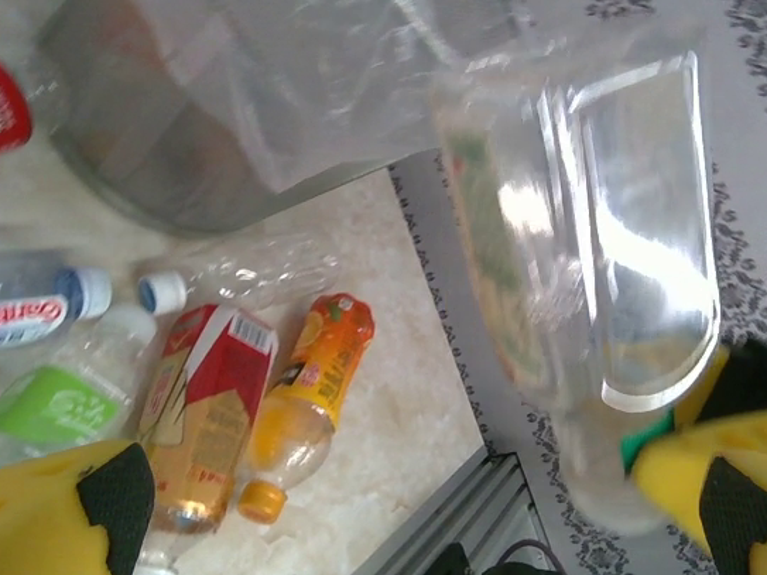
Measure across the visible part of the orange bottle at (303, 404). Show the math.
Real size ≈ 20.2 cm
Opposite edges: (259, 521), (346, 294)
Size in pixels = √((346 − 259)² + (521 − 294)²) = 243 px
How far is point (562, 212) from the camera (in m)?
0.131
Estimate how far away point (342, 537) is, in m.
0.484
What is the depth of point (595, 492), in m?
0.183
